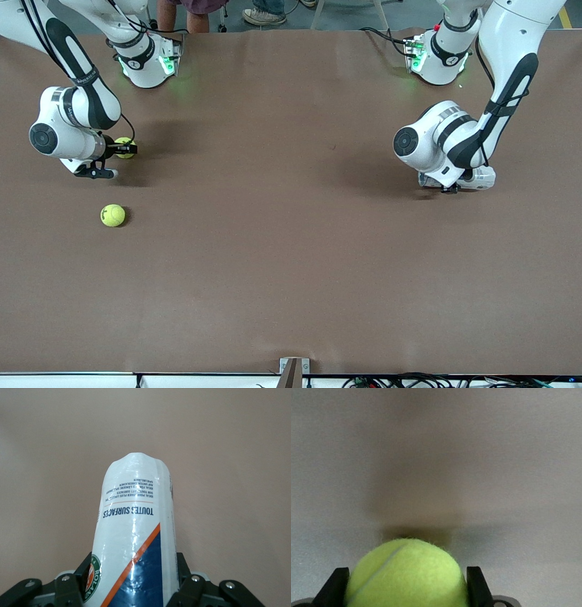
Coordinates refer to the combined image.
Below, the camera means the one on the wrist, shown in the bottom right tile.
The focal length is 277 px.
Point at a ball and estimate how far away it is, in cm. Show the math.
Location: (403, 580)
Edge pixels: (345, 593), (467, 593)
Size in the image = 467 - 345 = 122 px
True size ≈ 5.8 cm
Depth = focal length × true size / size in the image = 277 × 5.8 / 122 = 13.2 cm
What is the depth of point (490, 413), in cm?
12.9
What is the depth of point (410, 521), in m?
0.161
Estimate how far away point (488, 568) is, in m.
0.178
